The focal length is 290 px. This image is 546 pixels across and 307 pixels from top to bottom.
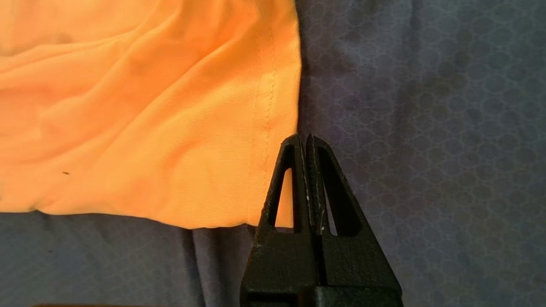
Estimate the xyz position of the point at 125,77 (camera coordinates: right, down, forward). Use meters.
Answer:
(-0.076, -0.039, 0.153)

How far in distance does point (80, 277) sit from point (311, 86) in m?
0.219

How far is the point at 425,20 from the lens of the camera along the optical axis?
12.1 centimetres

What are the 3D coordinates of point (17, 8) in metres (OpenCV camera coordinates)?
(-0.163, -0.092, 0.190)

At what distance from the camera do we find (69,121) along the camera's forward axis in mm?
173

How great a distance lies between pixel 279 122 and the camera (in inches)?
5.19

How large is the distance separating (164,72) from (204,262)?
103mm

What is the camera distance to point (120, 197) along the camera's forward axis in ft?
0.543

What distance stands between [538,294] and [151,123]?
0.195 metres

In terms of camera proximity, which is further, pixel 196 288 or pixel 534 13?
pixel 196 288

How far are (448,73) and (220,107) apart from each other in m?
0.101

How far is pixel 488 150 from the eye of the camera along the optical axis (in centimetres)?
11.9

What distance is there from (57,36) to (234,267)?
0.570 feet

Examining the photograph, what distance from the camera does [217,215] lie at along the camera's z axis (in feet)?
0.466

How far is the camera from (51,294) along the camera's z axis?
236 mm

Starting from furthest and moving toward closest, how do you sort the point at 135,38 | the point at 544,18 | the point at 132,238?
the point at 132,238 → the point at 135,38 → the point at 544,18

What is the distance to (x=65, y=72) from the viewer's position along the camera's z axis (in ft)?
0.555

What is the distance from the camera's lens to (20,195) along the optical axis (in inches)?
7.94

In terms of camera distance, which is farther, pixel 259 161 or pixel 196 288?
pixel 196 288

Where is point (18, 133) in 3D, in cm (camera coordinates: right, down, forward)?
(-16.7, -1.3, 19.5)

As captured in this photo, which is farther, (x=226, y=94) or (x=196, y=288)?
(x=196, y=288)

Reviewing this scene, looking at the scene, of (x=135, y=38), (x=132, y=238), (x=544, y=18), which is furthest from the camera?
(x=132, y=238)

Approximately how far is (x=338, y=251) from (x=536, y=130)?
0.100m
